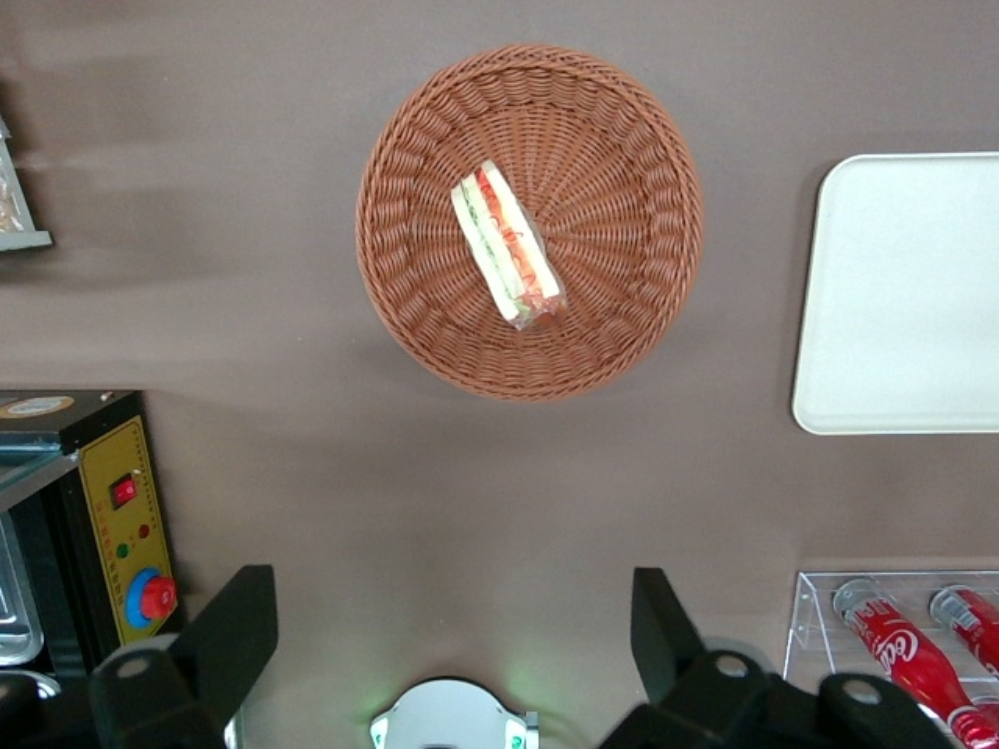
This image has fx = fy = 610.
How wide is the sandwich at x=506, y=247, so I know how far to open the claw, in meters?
about 0.053 m
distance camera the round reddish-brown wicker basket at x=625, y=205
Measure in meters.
about 0.541 m
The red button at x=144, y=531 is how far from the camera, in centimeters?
about 61.6 cm
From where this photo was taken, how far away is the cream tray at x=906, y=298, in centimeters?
about 57.1 cm
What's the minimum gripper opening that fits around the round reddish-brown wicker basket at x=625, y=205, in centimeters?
about 29.1 cm
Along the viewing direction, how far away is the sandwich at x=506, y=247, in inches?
about 18.7 in
